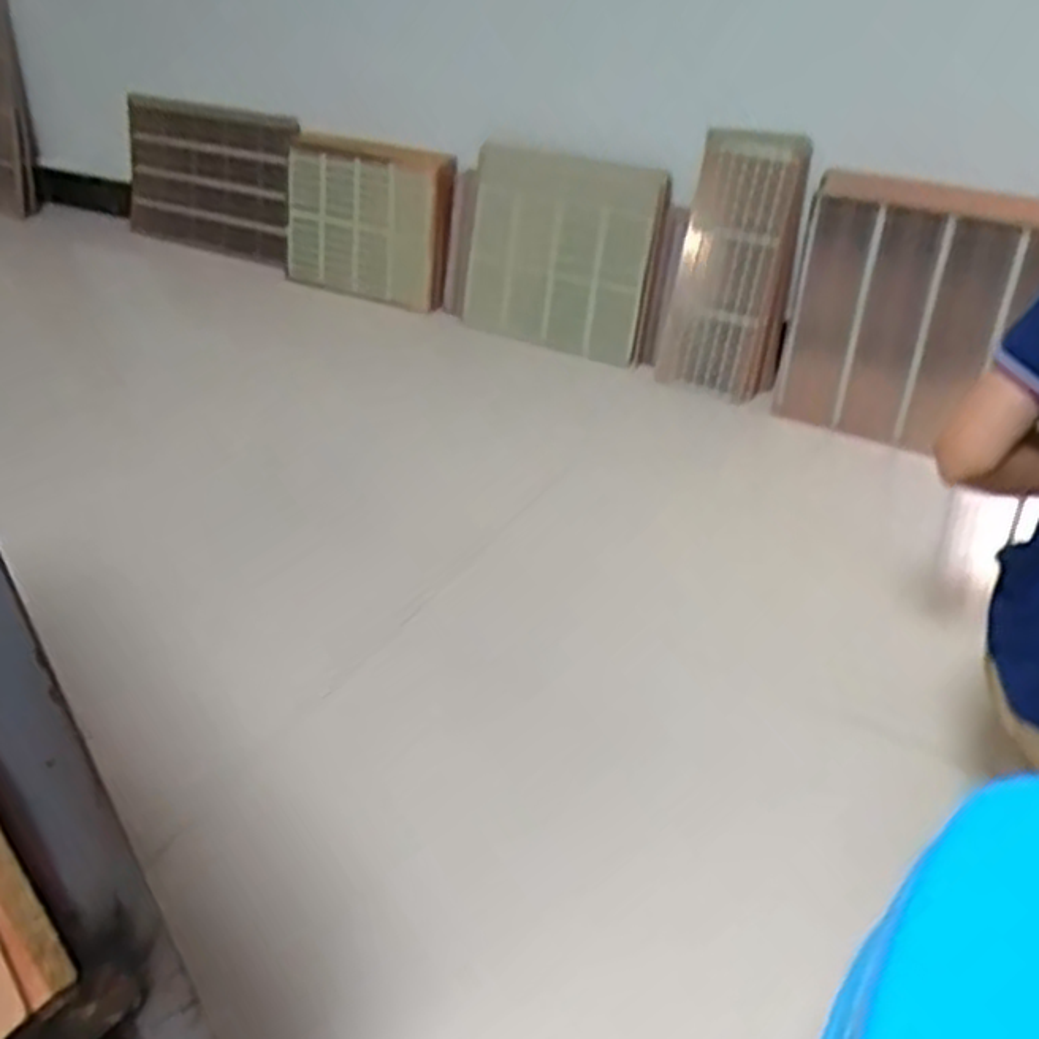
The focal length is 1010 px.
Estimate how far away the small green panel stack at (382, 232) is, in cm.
174.3
